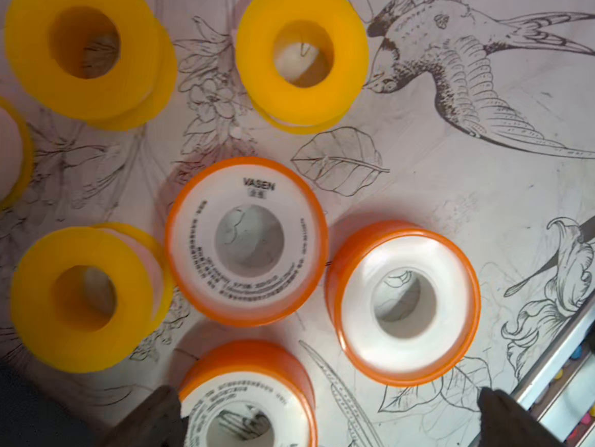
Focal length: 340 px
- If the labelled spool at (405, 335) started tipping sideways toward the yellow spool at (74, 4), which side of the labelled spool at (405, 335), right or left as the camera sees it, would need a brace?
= left
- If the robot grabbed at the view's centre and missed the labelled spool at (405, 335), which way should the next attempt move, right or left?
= right
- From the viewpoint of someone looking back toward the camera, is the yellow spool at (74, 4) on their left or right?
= right
